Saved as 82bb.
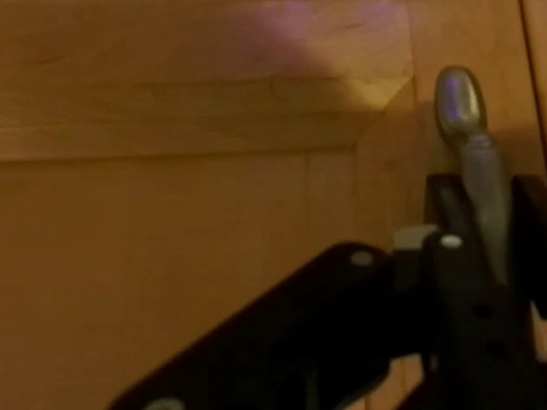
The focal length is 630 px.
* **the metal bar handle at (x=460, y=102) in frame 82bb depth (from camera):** 177 mm
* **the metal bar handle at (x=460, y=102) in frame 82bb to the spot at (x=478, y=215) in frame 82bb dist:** 42 mm
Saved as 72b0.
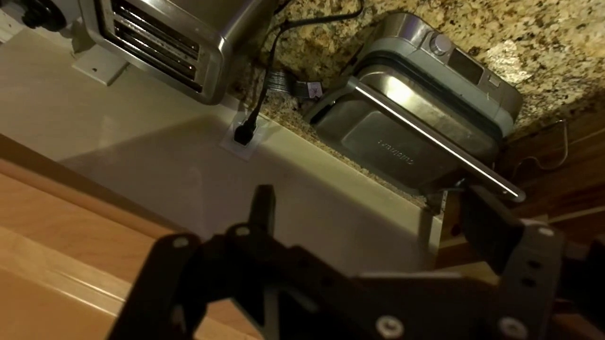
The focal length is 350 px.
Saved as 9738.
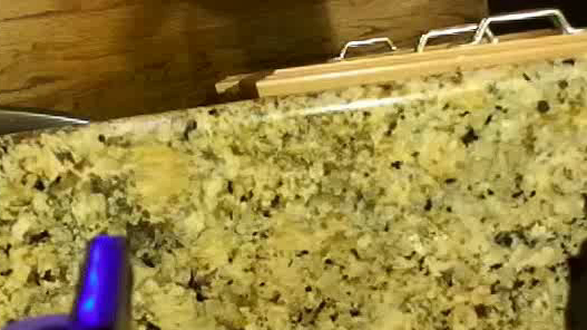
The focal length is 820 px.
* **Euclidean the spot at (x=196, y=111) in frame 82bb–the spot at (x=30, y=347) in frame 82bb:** 79 mm
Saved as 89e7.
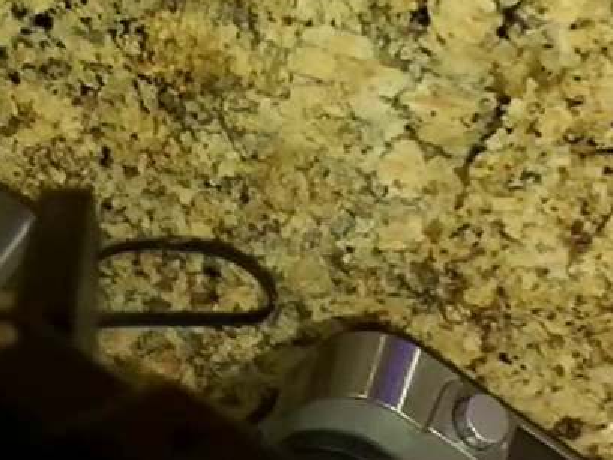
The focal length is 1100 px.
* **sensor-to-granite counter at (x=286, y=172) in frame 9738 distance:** 592 mm
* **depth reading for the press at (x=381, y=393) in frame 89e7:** 674 mm
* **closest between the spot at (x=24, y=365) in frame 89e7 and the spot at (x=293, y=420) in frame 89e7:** The spot at (x=24, y=365) in frame 89e7
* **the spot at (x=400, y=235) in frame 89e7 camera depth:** 675 mm
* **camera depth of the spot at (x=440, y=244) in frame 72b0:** 737 mm
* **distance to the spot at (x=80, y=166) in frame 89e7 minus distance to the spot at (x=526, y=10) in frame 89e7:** 121 mm
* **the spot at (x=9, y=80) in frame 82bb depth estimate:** 205 mm
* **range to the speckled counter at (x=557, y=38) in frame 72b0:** 524 mm
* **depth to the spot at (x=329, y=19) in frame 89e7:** 601 mm
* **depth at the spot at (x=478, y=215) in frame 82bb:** 150 mm
